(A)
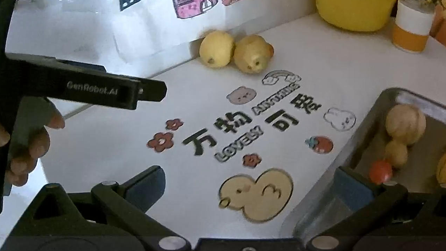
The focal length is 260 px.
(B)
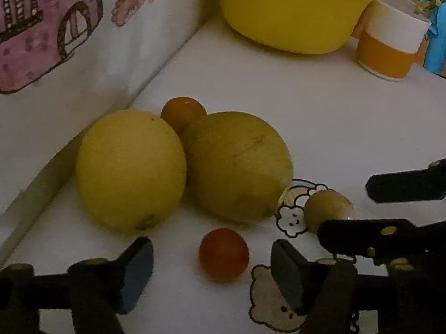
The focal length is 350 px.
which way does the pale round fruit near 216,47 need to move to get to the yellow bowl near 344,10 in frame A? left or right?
Right
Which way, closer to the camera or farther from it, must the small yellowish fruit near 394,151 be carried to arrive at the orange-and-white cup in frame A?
Farther
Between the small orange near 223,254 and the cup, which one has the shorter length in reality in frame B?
The small orange
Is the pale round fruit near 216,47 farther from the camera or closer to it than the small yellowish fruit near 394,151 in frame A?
Farther
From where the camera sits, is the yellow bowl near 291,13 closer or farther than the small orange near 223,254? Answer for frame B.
Farther
